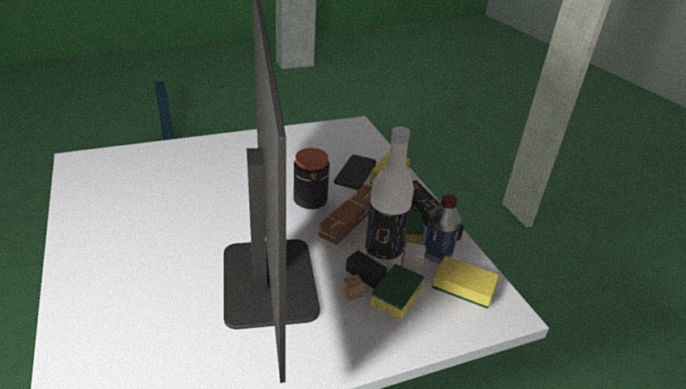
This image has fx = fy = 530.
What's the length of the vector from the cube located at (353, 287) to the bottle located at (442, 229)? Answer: 213 mm
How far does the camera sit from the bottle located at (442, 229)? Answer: 1024 mm
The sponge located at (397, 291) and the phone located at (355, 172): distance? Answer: 432 mm
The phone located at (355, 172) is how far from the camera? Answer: 1317 mm
